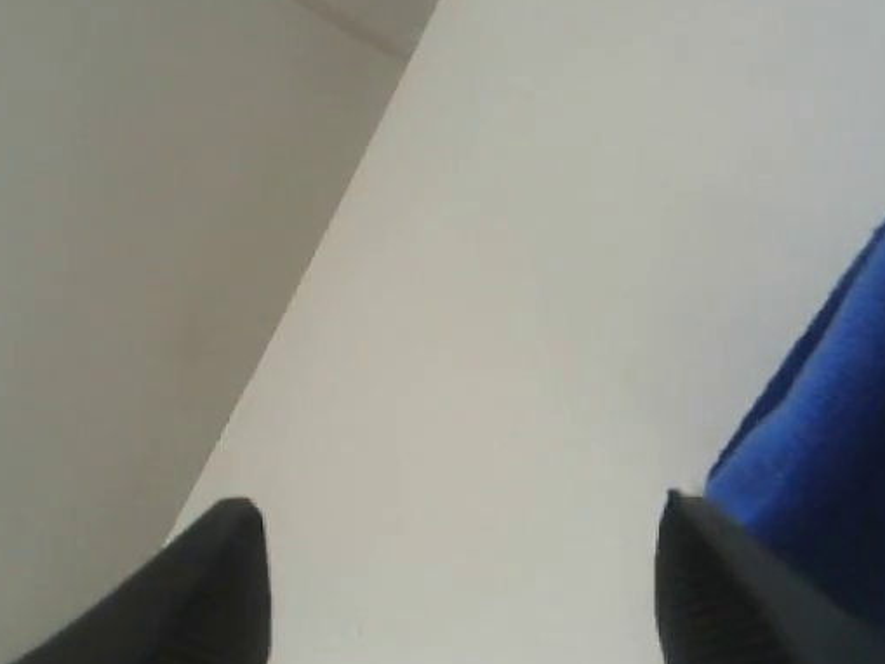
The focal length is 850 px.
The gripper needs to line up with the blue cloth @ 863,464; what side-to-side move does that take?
About 67 millimeters to the right.
